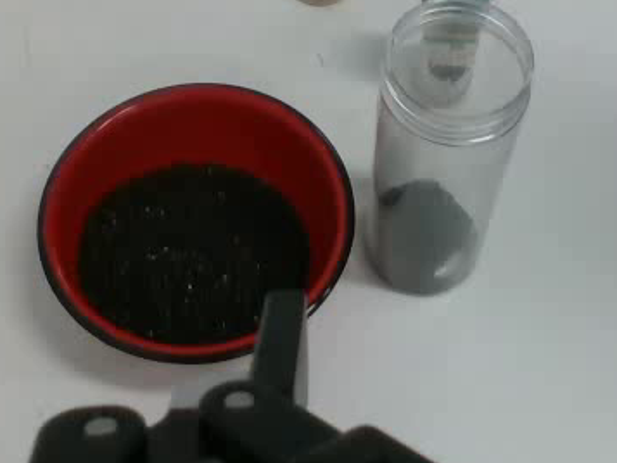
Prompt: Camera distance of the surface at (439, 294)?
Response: 56.6 centimetres.

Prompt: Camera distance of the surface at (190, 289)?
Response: 52.1 centimetres.

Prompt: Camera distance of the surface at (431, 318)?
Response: 56.1 centimetres.

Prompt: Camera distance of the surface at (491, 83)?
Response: 41.7 centimetres.

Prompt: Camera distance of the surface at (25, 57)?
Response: 63.7 centimetres.

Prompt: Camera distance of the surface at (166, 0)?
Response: 65.6 centimetres.

